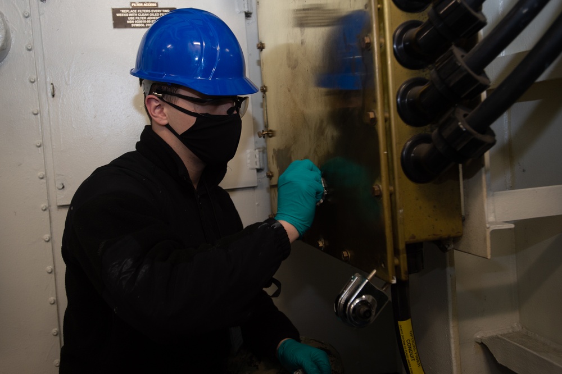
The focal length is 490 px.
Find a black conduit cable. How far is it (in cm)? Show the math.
Position in the image: (405, 327)
Edge pixels: (397, 281), (413, 373)
Size in pixels = √((413 - 397)² + (373 - 281)²) = 93 px
Real size ≈ 17.3 cm
Depth = focal length × real size / size in pixels = 490 × 17.3 / 93 = 91.2 cm
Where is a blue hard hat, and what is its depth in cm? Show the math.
Position in the image: (193, 54)
Edge pixels: (143, 37), (257, 89)
Size in pixels = √((257 - 143)² + (89 - 37)²) = 125 px
Real size ≈ 25.3 cm
Depth = focal length × real size / size in pixels = 490 × 25.3 / 125 = 99.2 cm
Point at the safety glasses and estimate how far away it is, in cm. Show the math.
Position in the image: (212, 103)
Edge pixels: (152, 93), (247, 109)
Size in pixels = √((247 - 152)² + (109 - 93)²) = 96 px
Real size ≈ 19.8 cm
Depth = focal length × real size / size in pixels = 490 × 19.8 / 96 = 101.1 cm
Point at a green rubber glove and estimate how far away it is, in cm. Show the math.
Position in the image: (299, 194)
Edge pixels: (299, 235), (304, 159)
Size in pixels = √((304 - 299)² + (235 - 159)²) = 76 px
Real size ≈ 15.0 cm
Depth = focal length × real size / size in pixels = 490 × 15.0 / 76 = 96.7 cm
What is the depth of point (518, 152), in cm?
111.4
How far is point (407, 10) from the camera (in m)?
0.811
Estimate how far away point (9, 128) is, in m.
1.192
